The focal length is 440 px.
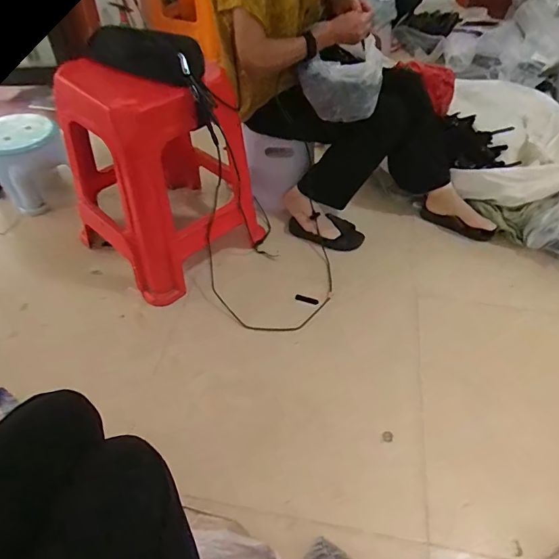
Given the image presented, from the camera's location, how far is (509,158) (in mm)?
1361

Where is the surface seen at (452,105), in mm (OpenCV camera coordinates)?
(563, -567, 1438)

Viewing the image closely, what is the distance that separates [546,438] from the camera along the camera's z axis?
3.029ft

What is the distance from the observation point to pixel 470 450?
89.4 cm

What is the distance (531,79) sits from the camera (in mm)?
1769

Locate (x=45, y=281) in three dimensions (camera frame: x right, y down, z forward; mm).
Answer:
(-572, 4, 1077)

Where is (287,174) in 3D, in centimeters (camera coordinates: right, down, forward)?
(2.7, -32.8, 138.5)

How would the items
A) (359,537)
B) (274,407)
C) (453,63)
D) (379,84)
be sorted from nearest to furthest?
1. (359,537)
2. (274,407)
3. (379,84)
4. (453,63)

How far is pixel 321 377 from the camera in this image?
982 mm

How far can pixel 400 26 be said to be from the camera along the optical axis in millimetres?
2153

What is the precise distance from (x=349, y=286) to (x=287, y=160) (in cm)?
43.5

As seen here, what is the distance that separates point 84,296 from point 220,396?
0.405 m

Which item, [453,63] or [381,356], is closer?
[381,356]

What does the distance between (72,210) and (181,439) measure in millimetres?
702

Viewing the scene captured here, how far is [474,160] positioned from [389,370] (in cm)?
72.3

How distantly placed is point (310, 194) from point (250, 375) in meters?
0.553

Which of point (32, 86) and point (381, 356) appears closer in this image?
point (381, 356)

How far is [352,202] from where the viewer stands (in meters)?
1.301

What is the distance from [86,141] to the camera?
974 mm

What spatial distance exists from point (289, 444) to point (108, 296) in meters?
0.540

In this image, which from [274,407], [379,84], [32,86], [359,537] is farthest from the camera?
[32,86]

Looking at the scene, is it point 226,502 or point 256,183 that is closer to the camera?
point 226,502

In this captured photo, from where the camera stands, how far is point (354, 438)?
899 mm
